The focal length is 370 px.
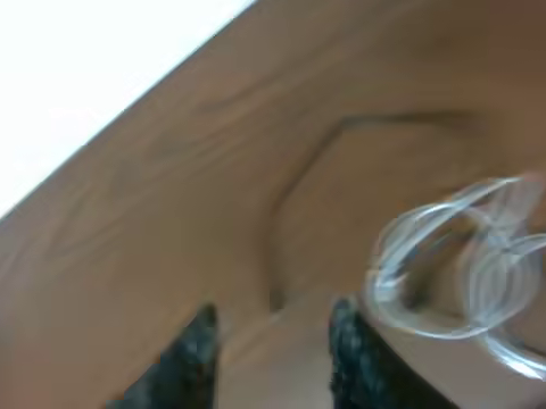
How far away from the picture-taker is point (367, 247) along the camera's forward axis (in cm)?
34.0

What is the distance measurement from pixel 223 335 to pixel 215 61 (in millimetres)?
312

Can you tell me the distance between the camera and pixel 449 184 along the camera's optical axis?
1.046 feet

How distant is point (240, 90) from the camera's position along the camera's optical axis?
16.39 inches

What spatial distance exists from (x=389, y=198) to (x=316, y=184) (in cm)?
7.1

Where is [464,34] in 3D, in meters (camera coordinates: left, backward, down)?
(-0.170, -0.328, -0.151)

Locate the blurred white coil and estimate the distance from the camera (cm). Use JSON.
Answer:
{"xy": [486, 283], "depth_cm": 29.9}

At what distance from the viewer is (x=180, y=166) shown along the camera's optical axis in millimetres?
438

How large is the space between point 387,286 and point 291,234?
102mm

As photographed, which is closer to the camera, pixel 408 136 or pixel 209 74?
pixel 408 136

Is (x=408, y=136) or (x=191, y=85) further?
(x=191, y=85)

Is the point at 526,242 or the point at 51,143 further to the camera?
the point at 51,143

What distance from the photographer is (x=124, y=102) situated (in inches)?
18.64

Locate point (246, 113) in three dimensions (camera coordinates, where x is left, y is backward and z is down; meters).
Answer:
(0.030, -0.410, -0.102)

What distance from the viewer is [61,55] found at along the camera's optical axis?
1.235 ft

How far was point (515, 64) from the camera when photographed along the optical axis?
0.309 metres

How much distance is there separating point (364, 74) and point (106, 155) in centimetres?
34.4

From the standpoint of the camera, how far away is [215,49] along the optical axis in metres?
0.437
